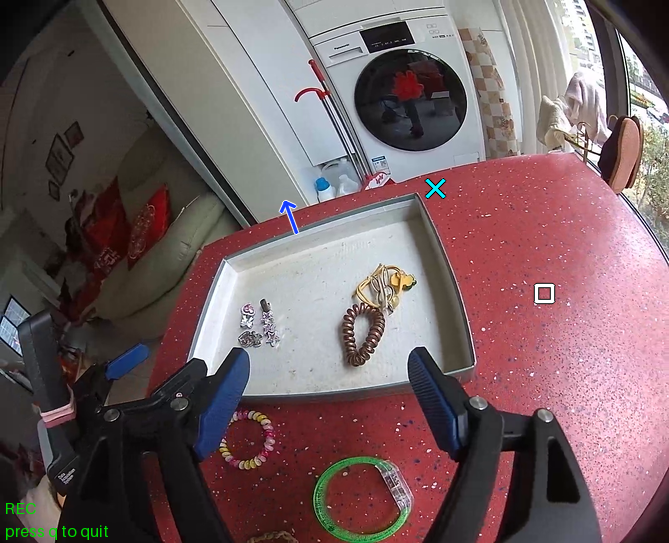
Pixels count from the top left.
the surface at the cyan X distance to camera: 32.5cm
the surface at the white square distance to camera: 17.6cm
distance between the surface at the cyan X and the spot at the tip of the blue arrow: 81.6cm
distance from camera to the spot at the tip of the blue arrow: 104.0cm
